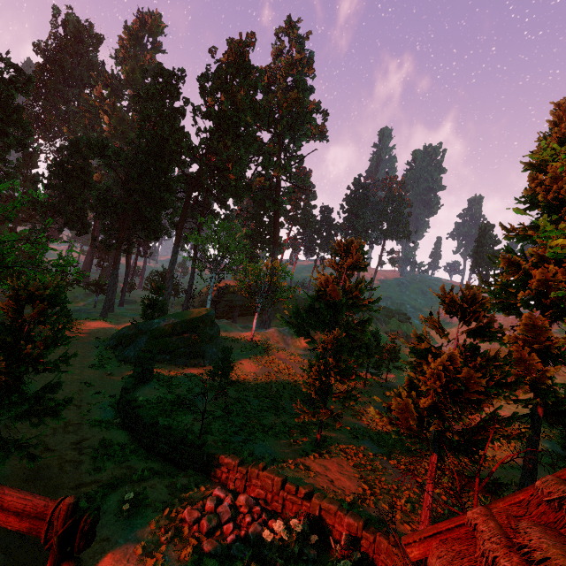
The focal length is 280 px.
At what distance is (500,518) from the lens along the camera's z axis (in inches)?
162

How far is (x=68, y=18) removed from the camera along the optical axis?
63.3m

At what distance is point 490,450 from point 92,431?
2820 cm

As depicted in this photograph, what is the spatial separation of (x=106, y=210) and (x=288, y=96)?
101 ft

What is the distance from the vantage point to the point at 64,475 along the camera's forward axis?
9.75 meters

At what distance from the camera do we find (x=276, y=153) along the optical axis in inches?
1639

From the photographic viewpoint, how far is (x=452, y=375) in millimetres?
8969

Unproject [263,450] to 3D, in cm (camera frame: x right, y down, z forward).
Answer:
(-93, 779, 1316)

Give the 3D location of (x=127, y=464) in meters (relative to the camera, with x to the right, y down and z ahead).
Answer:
(-5.90, 6.91, 10.77)

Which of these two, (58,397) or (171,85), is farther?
(171,85)

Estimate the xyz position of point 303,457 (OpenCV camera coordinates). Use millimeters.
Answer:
(993, 8346, 13523)

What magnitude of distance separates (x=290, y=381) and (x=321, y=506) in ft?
59.3

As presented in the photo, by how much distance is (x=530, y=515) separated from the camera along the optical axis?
4.02m

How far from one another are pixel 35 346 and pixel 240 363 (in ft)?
66.3

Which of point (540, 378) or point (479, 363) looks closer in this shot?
point (479, 363)

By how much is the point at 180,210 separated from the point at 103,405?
34.4m

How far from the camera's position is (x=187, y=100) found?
43.6 metres

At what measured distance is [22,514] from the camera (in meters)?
3.57

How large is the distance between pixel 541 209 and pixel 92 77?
90.1m

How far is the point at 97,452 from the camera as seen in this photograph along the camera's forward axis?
11125 millimetres

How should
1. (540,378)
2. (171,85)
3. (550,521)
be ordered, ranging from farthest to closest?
(171,85) → (540,378) → (550,521)

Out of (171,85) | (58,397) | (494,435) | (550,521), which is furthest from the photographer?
(171,85)

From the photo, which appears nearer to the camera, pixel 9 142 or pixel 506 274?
pixel 506 274
